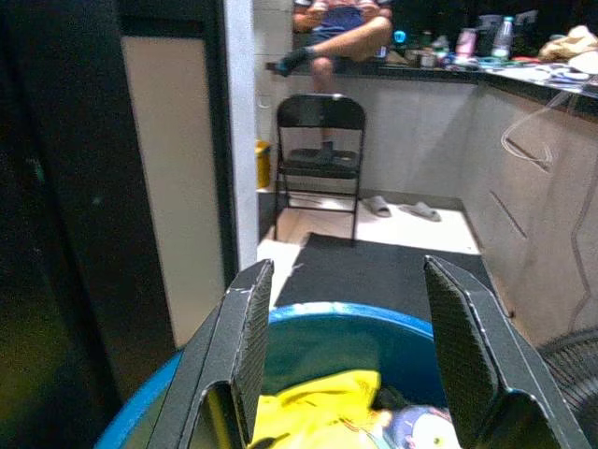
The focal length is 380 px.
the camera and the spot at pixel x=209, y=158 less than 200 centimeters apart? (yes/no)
yes
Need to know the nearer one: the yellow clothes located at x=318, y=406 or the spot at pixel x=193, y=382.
the spot at pixel x=193, y=382
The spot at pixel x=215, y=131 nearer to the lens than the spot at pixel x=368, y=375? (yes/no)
no
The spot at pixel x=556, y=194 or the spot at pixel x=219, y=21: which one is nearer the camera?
the spot at pixel x=219, y=21
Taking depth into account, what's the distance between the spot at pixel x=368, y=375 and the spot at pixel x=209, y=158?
82.5 centimeters
